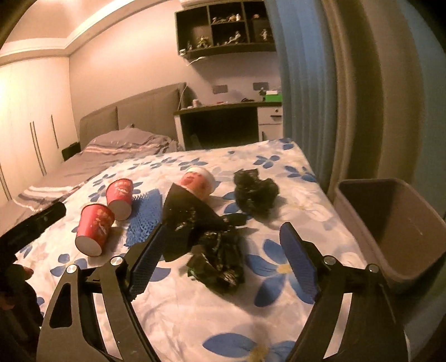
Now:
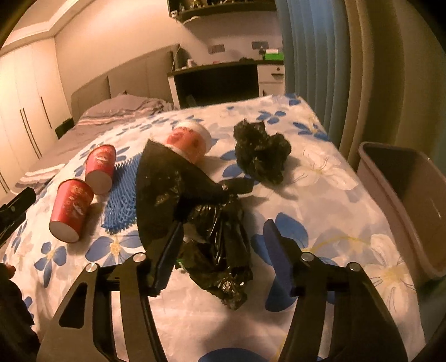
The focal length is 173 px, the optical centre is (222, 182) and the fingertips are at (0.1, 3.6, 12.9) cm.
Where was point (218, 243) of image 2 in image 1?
[221, 256]
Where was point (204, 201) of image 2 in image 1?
[211, 228]
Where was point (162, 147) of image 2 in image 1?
[181, 188]
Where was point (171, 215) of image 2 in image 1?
[187, 238]
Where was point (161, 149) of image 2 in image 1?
[181, 190]
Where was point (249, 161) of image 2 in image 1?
[244, 201]
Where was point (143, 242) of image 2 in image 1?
[165, 258]
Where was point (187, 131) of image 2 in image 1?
[196, 175]
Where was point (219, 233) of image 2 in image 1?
[221, 250]
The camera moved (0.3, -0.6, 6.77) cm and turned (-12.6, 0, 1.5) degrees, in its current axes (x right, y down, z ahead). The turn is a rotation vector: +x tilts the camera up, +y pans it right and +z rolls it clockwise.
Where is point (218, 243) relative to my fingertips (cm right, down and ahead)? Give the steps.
Same point in image 1: (221, 256)
Lens distortion: too large to triangulate
Depth ≈ 13.0 cm
Right of the camera ≈ -0.3 cm
Down from the camera ≈ 4.8 cm
From the fingertips = (right, down, depth) − fingertips = (-0.3, 4.8, 13.0) − (0.1, 3.6, 12.9) = (-0.4, 1.2, 0.1) cm
If I closed now, would that point be between the fingertips? maybe
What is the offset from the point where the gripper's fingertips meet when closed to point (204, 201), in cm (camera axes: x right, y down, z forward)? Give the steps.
Same point in image 1: (211, 228)
Lens distortion: too large to triangulate
Depth ≈ 15.5 cm
Right of the camera = (x − centre x) × depth / focal length = (204 − 222) × 15.5 / 173 = -1.6 cm
Down from the camera = (y − centre y) × depth / focal length = (201 − 182) × 15.5 / 173 = 1.7 cm
From the fingertips = (right, down, depth) − fingertips = (-1.6, 1.7, 15.5) − (0.1, 3.6, 12.9) = (-1.7, -1.9, 2.6) cm
If I closed now, would that point be between the fingertips? no
